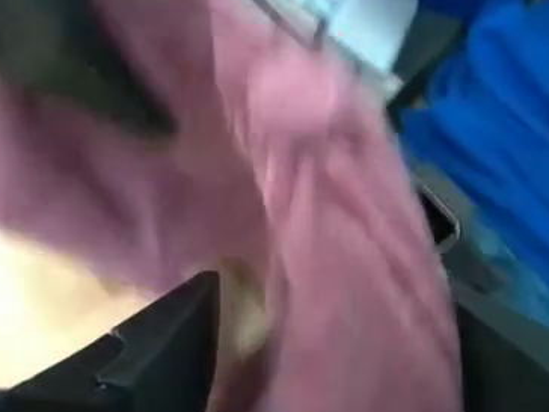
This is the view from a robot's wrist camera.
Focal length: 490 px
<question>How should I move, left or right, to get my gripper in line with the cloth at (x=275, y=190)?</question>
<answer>left</answer>
